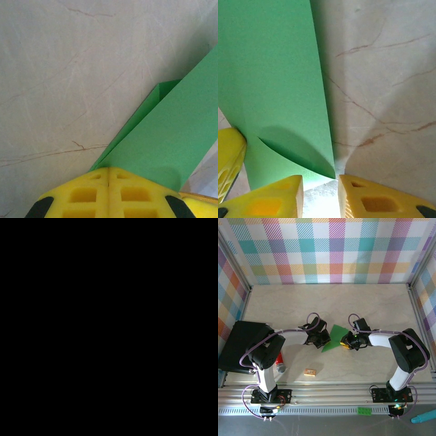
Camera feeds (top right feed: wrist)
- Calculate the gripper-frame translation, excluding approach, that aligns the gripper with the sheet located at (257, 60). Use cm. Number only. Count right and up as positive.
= -2.8, +5.1
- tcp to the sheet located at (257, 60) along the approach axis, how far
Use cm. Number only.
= 2.2
